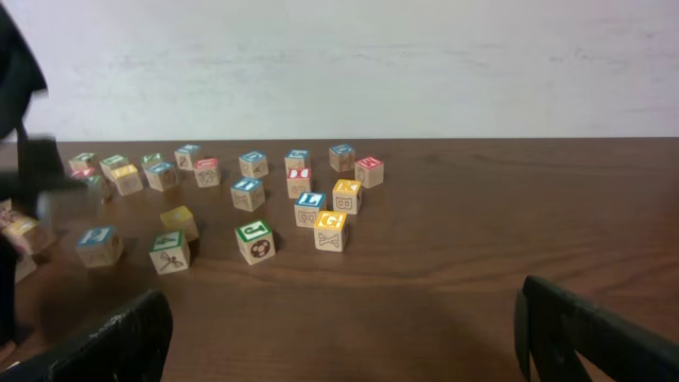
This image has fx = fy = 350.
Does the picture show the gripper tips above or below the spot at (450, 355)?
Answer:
above
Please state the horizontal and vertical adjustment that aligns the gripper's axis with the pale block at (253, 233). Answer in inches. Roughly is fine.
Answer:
3 in left / 4 in down
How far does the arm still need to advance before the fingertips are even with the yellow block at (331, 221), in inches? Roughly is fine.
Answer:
around 9 in
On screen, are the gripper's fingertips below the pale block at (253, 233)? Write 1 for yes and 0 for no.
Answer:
1
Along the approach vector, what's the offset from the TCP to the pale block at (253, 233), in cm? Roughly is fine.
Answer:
around 22 cm
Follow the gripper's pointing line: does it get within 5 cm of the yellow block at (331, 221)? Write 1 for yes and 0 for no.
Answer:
0
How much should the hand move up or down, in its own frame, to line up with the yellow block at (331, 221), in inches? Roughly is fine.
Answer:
4 in down
